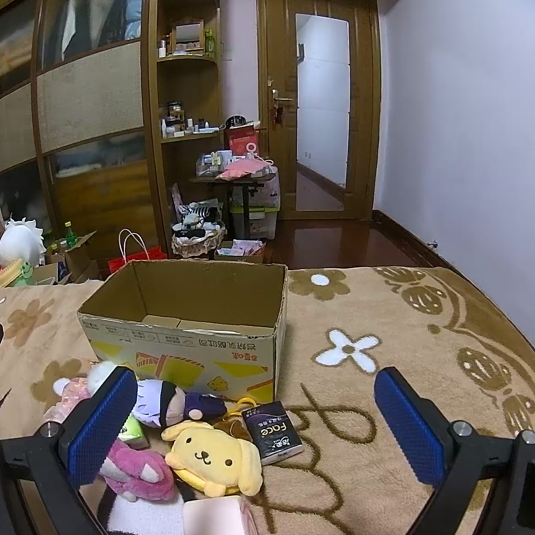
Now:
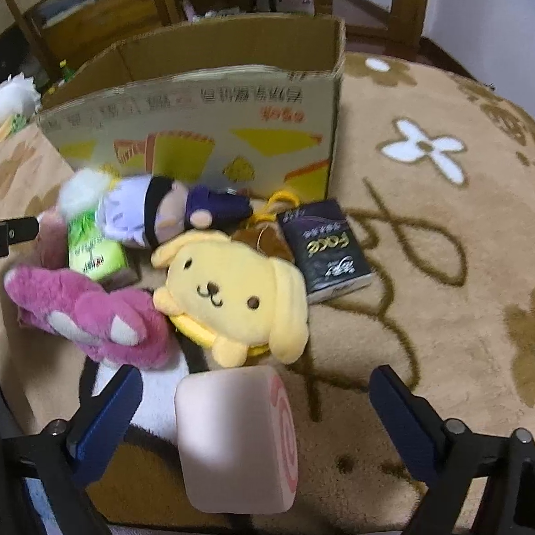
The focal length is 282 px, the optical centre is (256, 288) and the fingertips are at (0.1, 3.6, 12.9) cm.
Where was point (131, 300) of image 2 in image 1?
[154, 457]
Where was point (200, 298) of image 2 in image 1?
[197, 460]
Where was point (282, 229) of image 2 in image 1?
[245, 422]
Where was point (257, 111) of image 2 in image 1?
[230, 354]
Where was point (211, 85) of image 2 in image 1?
[205, 337]
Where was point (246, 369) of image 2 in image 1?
[226, 497]
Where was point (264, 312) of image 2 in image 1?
[235, 468]
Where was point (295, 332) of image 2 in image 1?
[254, 478]
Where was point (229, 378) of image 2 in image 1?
[216, 501]
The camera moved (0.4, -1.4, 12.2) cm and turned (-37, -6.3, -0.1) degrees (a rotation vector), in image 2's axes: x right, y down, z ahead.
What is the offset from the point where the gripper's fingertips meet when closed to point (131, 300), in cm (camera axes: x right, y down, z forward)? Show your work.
Same point in image 1: (154, 457)
Lens distortion: too large to triangulate
Depth ≈ 15.2 cm
Right of the camera ≈ -7.2 cm
Down from the camera ≈ 0.7 cm
From the fingertips = (right, down, depth) − fingertips = (-7.2, 0.7, 15.2) − (0.1, 3.6, 12.9) = (-7.3, -2.9, 2.3) cm
Between the fingers? no
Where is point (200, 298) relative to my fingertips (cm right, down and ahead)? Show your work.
Same point in image 1: (197, 460)
Lens distortion: too large to triangulate
Depth ≈ 15.2 cm
Right of the camera = (x − centre x) × depth ÷ focal length = (200 − 256) × 15.2 ÷ 282 = -3.0 cm
Down from the camera = (y − centre y) × depth ÷ focal length = (298 − 288) × 15.2 ÷ 282 = 0.5 cm
From the fingertips = (right, down, depth) − fingertips = (-3.0, 0.5, 15.2) − (0.1, 3.6, 12.9) = (-3.1, -3.1, 2.3) cm
Between the fingers? no
